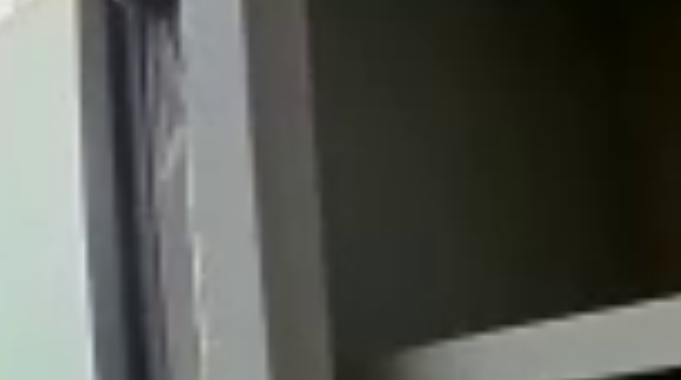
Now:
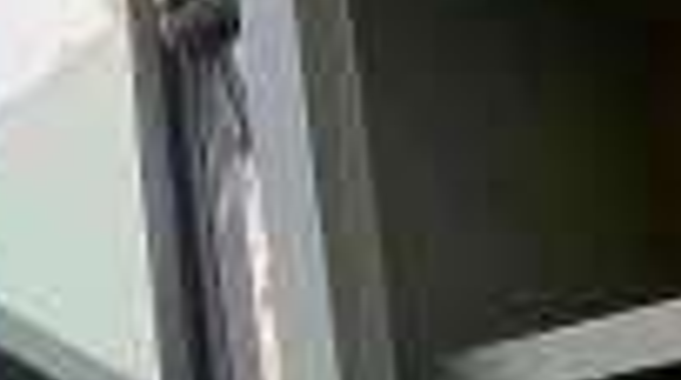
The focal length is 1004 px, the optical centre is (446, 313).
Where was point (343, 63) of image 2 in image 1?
[292, 19]
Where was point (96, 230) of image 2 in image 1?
[33, 197]
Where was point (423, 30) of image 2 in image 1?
out of view
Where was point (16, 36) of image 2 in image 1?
out of view
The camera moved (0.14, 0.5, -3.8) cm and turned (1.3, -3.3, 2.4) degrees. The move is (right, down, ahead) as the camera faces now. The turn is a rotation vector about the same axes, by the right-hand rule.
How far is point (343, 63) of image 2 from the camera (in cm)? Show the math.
Same point in image 1: (292, 19)
Lens distortion: too large to triangulate
Depth ~ 38.2 cm
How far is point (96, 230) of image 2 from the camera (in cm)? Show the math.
Same point in image 1: (33, 197)
Lens distortion: too large to triangulate
Depth ~ 185.7 cm
